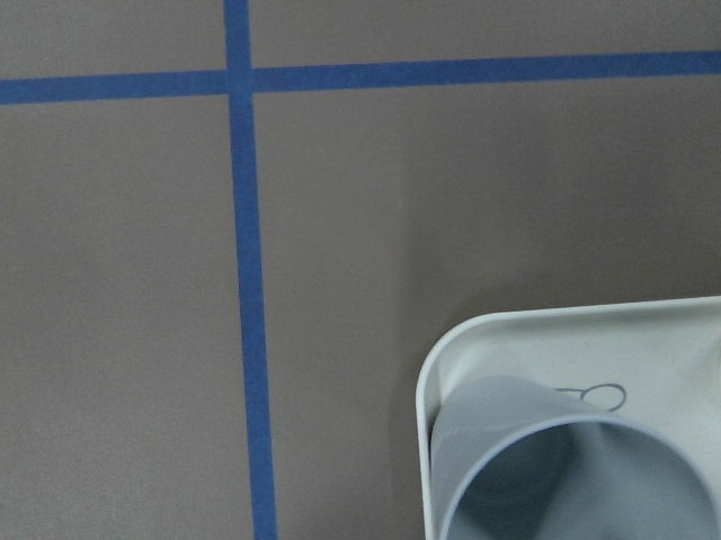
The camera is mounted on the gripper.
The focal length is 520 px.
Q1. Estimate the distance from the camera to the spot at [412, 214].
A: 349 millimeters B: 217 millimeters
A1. B

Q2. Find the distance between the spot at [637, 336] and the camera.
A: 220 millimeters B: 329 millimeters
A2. A

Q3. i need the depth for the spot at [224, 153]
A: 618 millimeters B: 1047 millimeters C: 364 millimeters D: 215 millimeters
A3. D

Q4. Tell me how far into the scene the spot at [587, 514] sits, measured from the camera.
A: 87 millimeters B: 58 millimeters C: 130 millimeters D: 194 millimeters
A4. D

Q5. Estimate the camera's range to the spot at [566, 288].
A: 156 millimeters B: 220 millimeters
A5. B

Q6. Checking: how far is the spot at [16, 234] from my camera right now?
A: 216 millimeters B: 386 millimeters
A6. A

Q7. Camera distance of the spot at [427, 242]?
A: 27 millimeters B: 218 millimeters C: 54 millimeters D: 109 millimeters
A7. B

